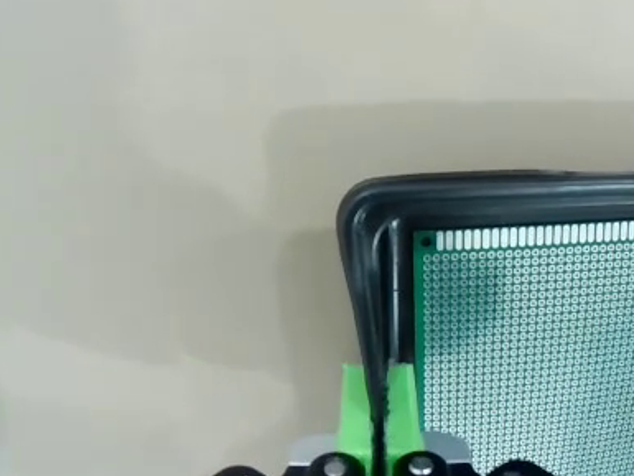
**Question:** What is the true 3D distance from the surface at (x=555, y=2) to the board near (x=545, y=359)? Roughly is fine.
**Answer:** Around 10 centimeters, point to point.

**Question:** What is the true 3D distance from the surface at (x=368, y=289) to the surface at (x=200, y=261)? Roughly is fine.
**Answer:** Around 6 centimeters, point to point.

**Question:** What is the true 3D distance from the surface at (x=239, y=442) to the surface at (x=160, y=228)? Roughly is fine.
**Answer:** Around 7 centimeters, point to point.

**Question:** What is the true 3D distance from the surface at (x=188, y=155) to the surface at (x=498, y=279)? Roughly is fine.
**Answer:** Around 9 centimeters, point to point.

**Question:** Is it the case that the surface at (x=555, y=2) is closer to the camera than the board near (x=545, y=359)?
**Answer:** Yes

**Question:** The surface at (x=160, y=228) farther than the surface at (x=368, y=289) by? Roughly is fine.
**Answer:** My estimate is 4 centimeters.

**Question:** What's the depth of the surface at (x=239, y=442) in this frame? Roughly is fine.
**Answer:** Maybe 18 centimeters.

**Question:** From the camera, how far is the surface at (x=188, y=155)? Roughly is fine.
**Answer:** Estimated at 15 centimeters.

